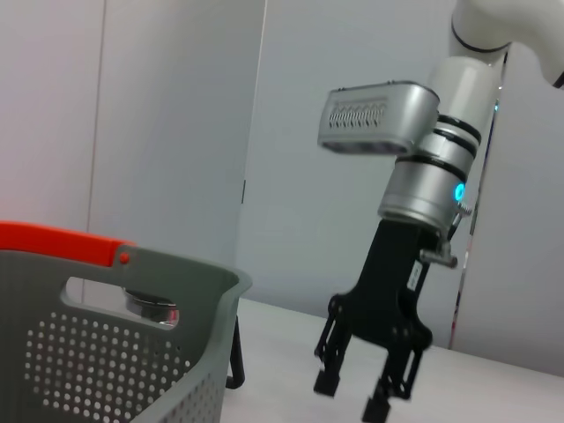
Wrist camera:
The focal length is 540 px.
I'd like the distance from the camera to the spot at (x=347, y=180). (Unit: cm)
89 cm.
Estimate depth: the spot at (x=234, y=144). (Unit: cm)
Estimated at 88 cm.
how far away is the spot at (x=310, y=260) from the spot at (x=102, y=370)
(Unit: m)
approx 0.51 m
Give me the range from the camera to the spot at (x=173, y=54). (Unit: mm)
I'd say 675 mm.
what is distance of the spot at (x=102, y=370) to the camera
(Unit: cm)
Maybe 46 cm.
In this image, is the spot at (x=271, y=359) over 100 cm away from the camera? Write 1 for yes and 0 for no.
0
